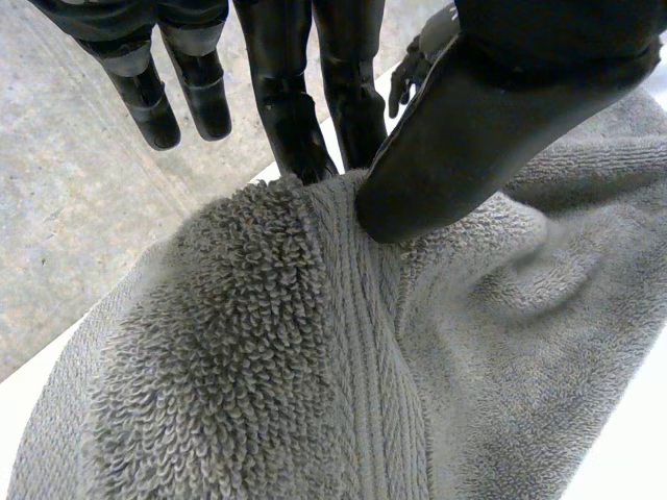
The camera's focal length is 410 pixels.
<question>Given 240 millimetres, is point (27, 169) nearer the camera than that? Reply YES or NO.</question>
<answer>NO</answer>
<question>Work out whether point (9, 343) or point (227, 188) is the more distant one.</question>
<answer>Point (227, 188)</answer>
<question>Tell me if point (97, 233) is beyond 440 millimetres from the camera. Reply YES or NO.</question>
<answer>YES</answer>
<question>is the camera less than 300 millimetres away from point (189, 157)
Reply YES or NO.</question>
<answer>NO</answer>
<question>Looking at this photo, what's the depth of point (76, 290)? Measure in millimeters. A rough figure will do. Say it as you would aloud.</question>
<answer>Six hundred twenty-four millimetres</answer>
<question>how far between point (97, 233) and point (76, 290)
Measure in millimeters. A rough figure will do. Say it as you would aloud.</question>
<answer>Ninety-two millimetres</answer>
